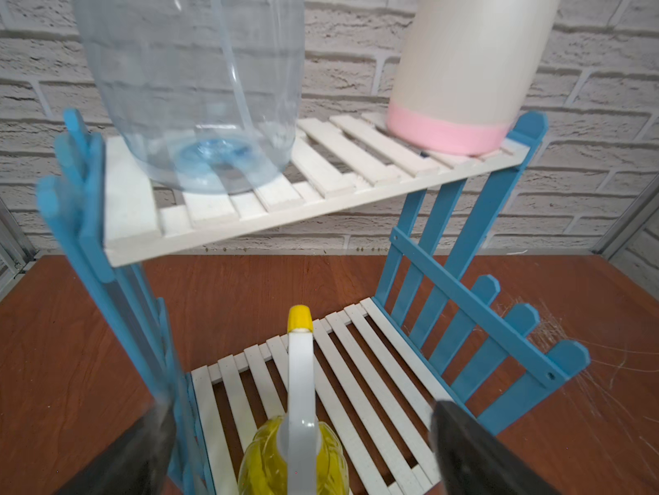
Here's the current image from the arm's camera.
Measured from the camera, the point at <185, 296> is 419 millimeters away.
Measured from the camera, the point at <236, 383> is 318 millimeters away.
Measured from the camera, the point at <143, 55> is 89 millimeters away.
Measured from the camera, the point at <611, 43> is 426 millimeters away.
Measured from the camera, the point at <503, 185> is 254 millimeters away.
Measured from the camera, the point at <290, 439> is 129 millimeters away.
